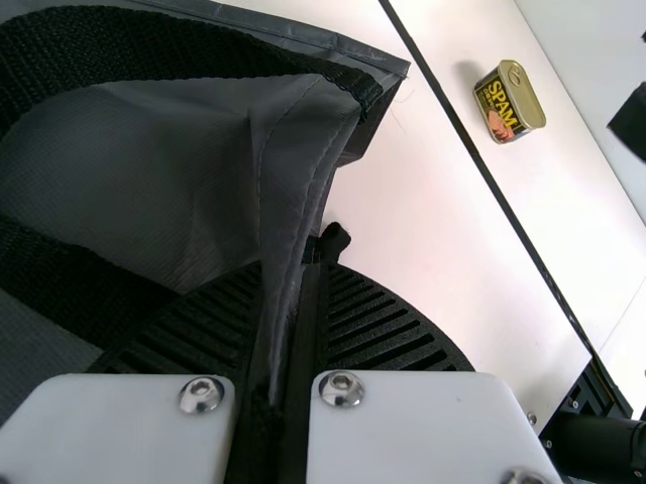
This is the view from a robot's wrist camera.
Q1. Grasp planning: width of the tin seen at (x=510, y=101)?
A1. approx. 6.4 cm

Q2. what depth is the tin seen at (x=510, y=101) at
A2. approx. 45.9 cm

